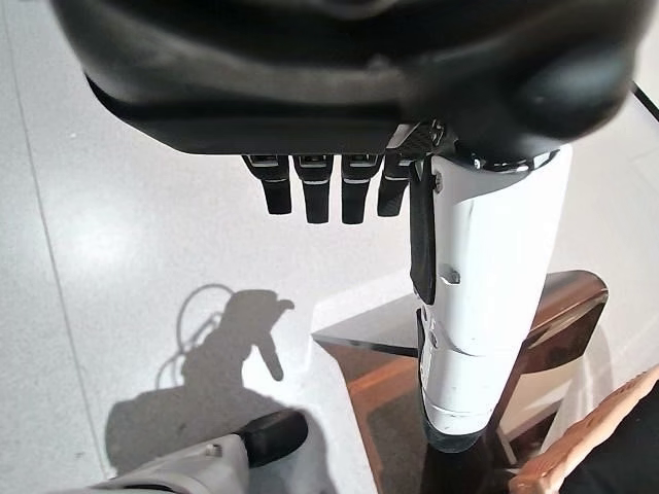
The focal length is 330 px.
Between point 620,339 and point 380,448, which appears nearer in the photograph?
point 380,448

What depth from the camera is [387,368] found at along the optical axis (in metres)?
0.628

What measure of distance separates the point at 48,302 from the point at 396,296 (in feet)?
1.981

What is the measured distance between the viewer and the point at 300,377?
584 millimetres

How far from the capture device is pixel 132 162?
0.650 m

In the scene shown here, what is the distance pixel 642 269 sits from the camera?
38.19 inches

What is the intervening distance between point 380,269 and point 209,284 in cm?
34.1

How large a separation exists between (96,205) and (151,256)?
140 mm

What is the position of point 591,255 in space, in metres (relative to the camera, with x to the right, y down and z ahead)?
(0.714, 0.038, 0.933)

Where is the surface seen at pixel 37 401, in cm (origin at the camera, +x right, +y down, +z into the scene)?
(-43.1, 22.9, 47.6)

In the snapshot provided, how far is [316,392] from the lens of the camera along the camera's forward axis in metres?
0.582

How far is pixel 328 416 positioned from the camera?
1.878 ft

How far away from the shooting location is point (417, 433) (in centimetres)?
59.8

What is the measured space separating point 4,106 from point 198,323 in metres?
0.560

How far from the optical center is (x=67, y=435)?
47.1 cm

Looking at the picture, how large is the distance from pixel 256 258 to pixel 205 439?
0.306 m

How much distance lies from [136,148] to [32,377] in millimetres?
425

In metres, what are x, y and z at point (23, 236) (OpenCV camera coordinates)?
(-0.522, -0.010, 0.551)

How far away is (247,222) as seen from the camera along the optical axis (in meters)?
0.668

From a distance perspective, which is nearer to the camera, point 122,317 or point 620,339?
point 122,317
